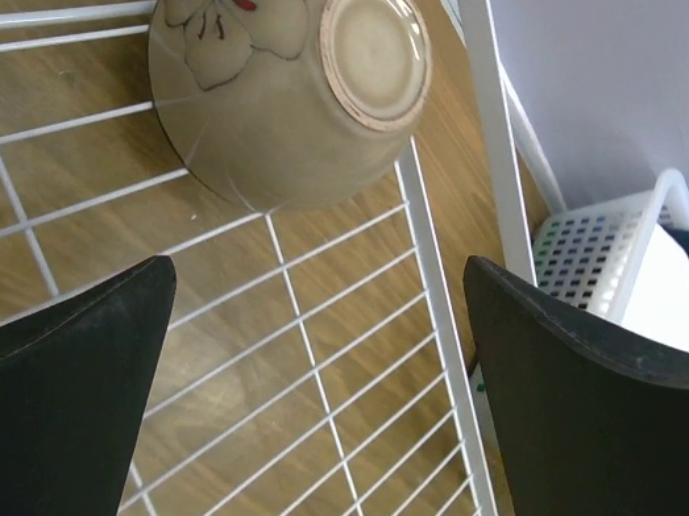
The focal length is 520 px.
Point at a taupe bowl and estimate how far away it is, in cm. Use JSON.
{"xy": [290, 62], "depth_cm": 15.9}
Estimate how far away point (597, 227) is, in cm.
39.9
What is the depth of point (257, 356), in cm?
26.7
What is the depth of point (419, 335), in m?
0.354
